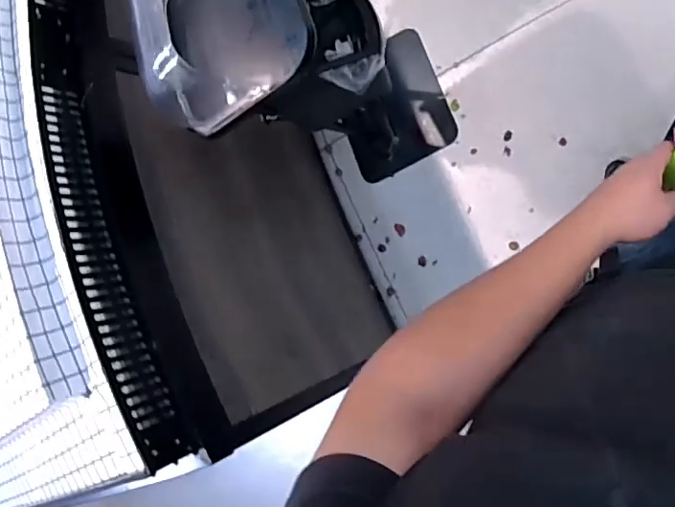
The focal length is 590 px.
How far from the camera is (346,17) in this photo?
1.127m

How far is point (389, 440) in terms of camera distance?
34.8cm

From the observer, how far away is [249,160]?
1404 millimetres

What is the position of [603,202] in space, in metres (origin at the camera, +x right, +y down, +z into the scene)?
(0.236, -0.044, 0.485)

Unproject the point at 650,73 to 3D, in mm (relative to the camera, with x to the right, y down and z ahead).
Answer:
(762, -448, 1256)

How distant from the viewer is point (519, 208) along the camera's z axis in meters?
1.466

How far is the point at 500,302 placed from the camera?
0.439m

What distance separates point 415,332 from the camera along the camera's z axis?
1.407 feet

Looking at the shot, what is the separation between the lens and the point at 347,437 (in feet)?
1.174

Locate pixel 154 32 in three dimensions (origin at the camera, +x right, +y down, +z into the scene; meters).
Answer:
(-0.294, -0.311, 0.814)

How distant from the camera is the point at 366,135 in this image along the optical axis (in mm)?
1649

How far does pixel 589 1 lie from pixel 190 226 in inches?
45.39

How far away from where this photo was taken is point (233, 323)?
1.126 meters
